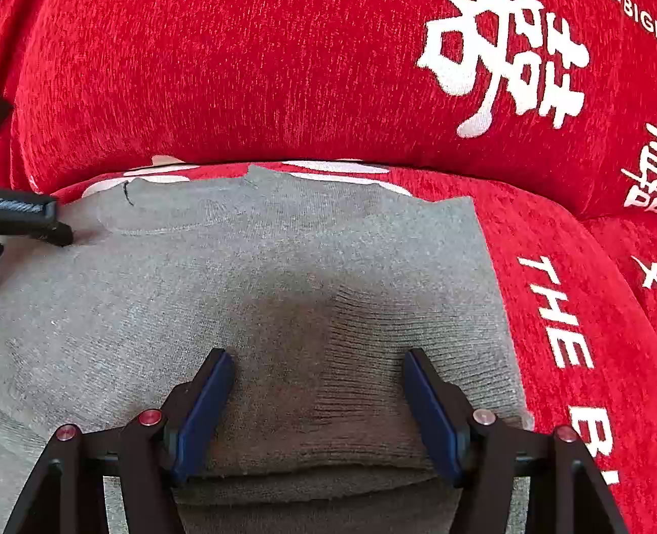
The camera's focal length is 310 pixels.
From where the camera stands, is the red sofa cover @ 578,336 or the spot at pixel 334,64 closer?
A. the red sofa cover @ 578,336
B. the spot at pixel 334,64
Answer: A
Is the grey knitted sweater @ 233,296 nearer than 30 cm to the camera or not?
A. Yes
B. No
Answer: A
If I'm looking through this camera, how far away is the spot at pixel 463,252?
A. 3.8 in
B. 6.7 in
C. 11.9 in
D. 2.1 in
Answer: B
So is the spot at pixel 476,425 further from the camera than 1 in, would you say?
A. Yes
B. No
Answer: A
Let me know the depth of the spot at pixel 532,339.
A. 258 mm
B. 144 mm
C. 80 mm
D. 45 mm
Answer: B
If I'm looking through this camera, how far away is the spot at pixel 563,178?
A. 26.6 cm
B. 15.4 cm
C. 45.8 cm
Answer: A
